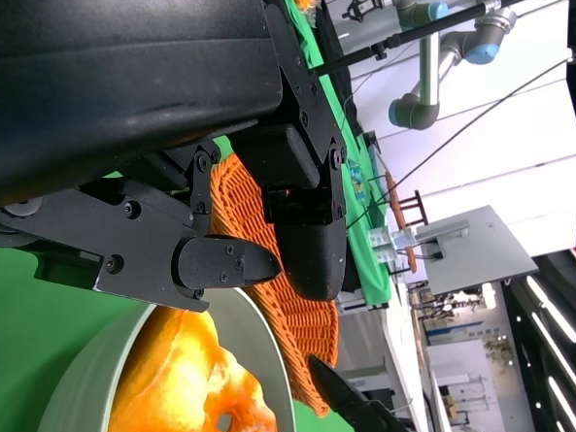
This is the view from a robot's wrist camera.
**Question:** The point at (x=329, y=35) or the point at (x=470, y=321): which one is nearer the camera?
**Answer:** The point at (x=329, y=35) is closer to the camera.

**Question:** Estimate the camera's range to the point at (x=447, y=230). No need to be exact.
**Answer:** Estimated at 5 ft.

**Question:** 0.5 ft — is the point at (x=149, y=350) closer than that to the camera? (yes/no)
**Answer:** no

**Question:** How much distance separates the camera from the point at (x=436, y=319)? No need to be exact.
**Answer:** 17 ft or so.

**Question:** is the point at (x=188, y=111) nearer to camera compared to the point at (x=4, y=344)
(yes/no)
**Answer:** yes

